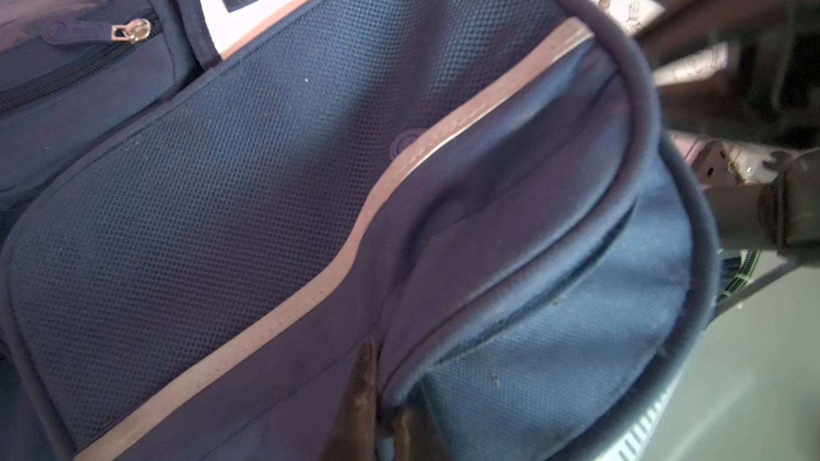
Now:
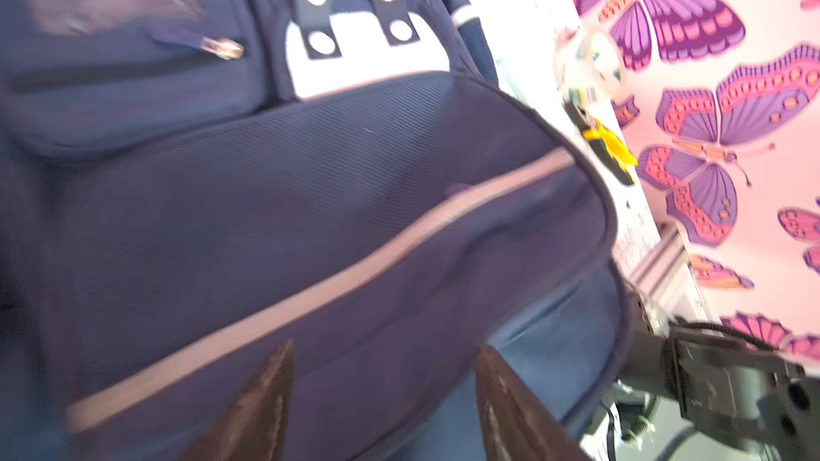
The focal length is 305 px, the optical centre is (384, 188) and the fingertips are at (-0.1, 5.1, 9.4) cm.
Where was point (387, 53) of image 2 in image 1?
out of view
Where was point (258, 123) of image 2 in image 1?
[173, 110]
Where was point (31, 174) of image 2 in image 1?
out of view
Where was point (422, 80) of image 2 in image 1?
out of view
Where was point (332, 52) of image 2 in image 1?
out of view
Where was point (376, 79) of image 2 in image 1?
out of view
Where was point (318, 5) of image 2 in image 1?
out of view
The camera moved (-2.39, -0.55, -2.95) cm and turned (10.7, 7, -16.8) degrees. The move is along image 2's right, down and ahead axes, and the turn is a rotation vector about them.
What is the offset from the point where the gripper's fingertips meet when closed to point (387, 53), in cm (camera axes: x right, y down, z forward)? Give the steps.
In image 1: out of view, so can't triangulate
Estimated depth ≈ 21.3 cm
Right of the camera ≈ 0.3 cm
Down from the camera ≈ -8.9 cm
From the fingertips = (right, down, depth) - fingertips = (0.3, -8.9, 21.3) - (-0.1, 5.1, 9.4) = (0.4, -14.0, 11.9) cm
Between the fingers? no
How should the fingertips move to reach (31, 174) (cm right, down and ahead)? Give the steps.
In image 1: out of view, so can't triangulate
Estimated depth ≈ 13.7 cm
Right of the camera = (x - centre x) × depth / focal length = (31 - 384) × 13.7 / 305 = -15.9 cm
Down from the camera = (y - centre y) × depth / focal length = (174 - 188) × 13.7 / 305 = -0.6 cm
From the fingertips = (right, down, depth) - fingertips = (-15.9, -0.6, 13.7) - (-0.1, 5.1, 9.4) = (-15.8, -5.7, 4.3) cm
Between the fingers? no
